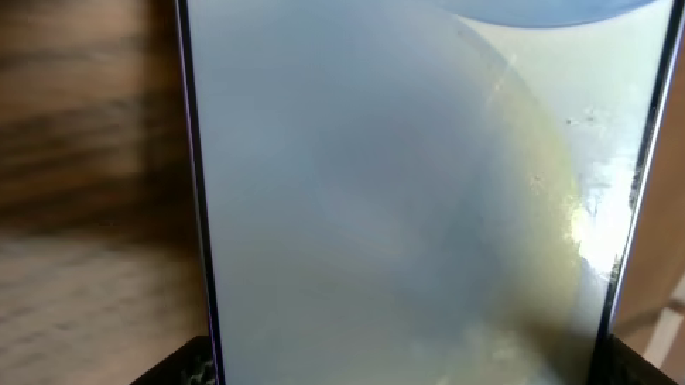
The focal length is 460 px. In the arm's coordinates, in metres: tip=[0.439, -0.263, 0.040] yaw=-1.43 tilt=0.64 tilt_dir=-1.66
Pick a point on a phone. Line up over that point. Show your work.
Phone: at (428, 82)
Where the gripper would land: (386, 363)
Error right in the image ≈ 0.012 m
Error up in the image ≈ 0.056 m
Image right, in the arm's axes = (cos(yaw), sin(yaw)) = (cos(-1.43), sin(-1.43)) = (0.140, -0.990)
Image up, in the arm's axes = (-sin(yaw), cos(yaw)) = (0.990, 0.140)
Move = error right * image right + error up * image up = 0.012 * (0.140, -0.990) + 0.056 * (0.990, 0.140) = (0.057, -0.004) m
Goal = tip + move = (0.439, -0.263) + (0.057, -0.004) = (0.496, -0.267) m
Distance to move = sqrt(0.057^2 + (-0.004)^2) = 0.057 m
Lined up before the move (within 0.02 m)? 0.057 >= 0.02, so no
